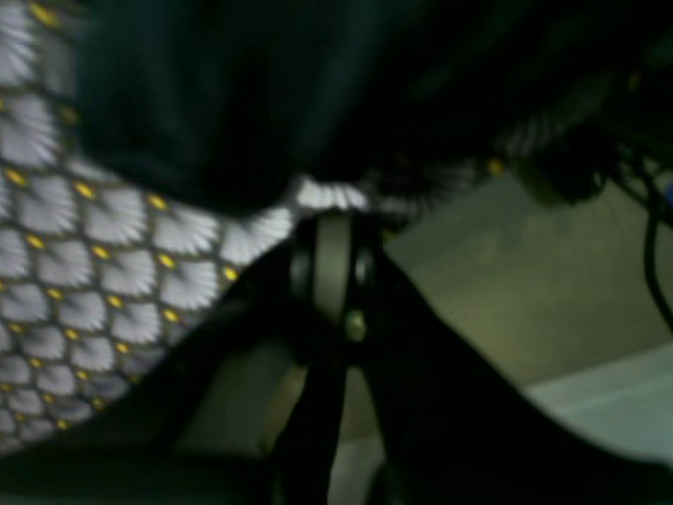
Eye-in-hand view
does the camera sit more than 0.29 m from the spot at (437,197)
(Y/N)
N.

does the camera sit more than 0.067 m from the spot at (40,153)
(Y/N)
Y.

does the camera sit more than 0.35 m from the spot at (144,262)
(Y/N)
N.

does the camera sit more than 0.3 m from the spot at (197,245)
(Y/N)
N.

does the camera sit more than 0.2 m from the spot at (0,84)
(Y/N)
N.

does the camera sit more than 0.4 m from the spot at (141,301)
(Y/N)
N.

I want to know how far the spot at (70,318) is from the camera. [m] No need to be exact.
0.17 m.

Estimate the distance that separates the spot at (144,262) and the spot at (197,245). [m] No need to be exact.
0.03 m.

